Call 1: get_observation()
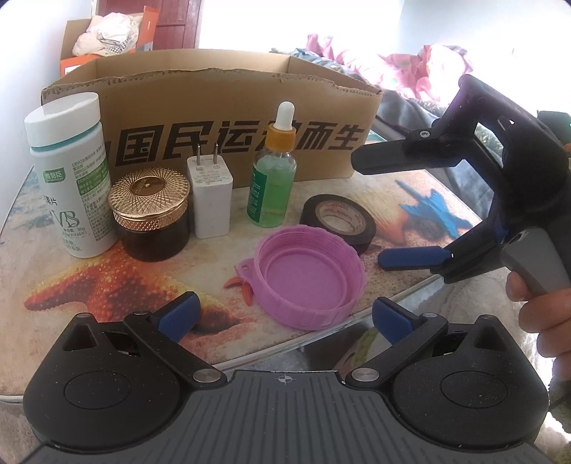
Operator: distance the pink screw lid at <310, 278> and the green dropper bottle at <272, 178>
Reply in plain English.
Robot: About 0.070 m.
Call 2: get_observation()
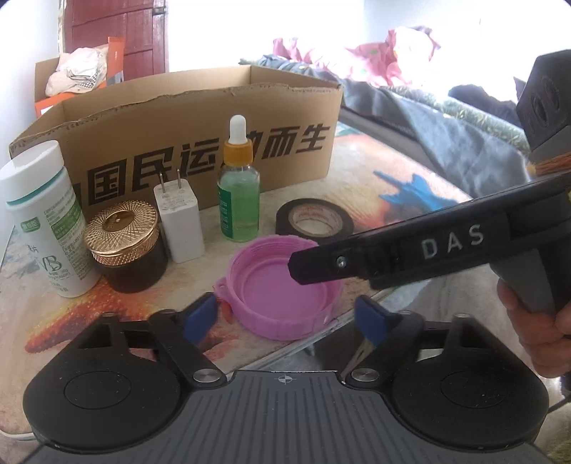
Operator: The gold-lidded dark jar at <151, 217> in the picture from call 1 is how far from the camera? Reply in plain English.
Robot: The gold-lidded dark jar at <151, 217> in the picture from call 1 sits about 0.135 m away.
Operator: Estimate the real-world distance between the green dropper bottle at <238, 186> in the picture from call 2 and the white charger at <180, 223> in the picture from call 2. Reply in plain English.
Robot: Somewhere around 0.045 m.
